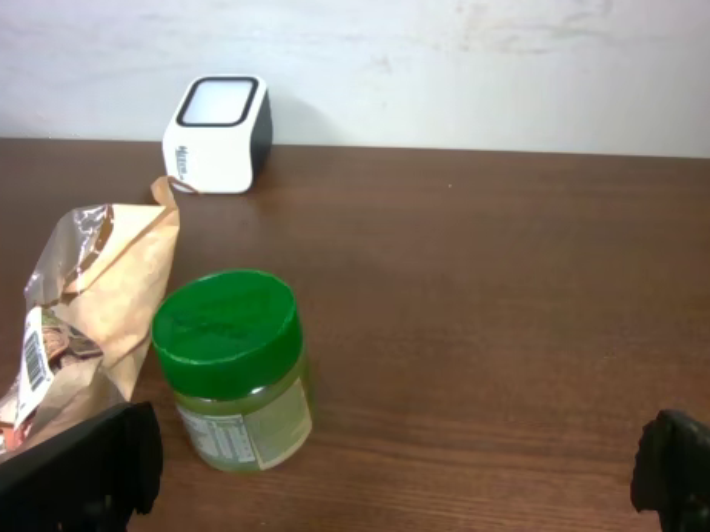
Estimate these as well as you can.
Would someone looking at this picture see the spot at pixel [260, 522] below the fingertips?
Yes.
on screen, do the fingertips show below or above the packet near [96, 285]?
Below.
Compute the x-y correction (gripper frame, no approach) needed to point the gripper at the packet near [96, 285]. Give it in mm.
Left: 160 millimetres, down: 55 millimetres.
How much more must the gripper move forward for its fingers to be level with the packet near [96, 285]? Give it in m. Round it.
Around 0.16 metres.
